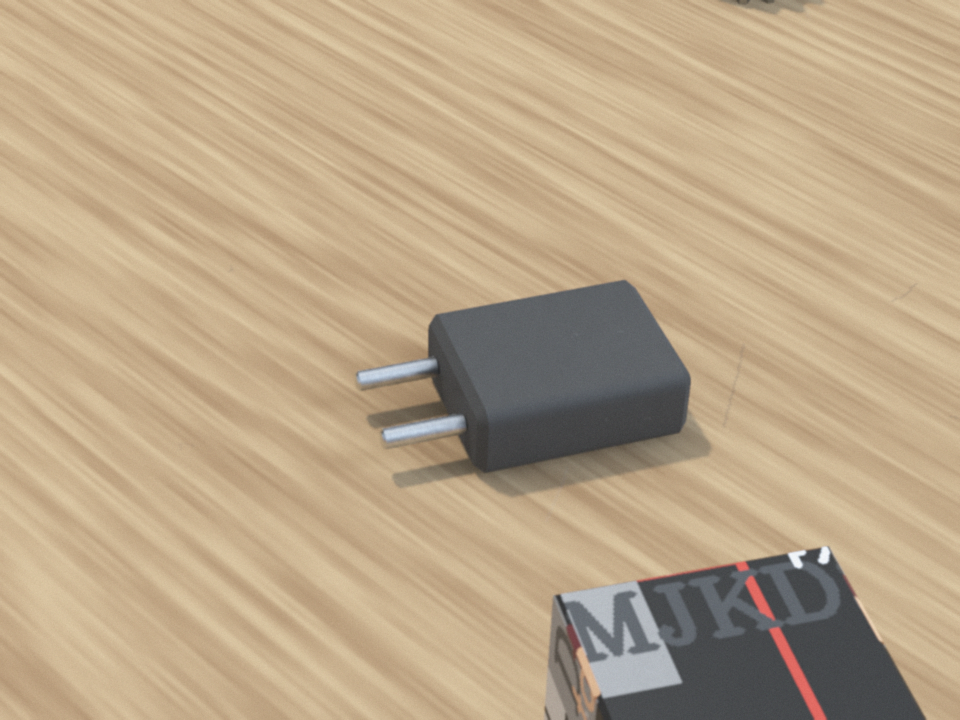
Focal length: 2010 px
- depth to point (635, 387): 41 centimeters
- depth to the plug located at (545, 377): 41 centimeters
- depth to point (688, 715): 26 centimeters
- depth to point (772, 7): 57 centimeters
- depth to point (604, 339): 42 centimeters
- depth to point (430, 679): 37 centimeters
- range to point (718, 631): 27 centimeters
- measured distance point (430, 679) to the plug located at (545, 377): 7 centimeters
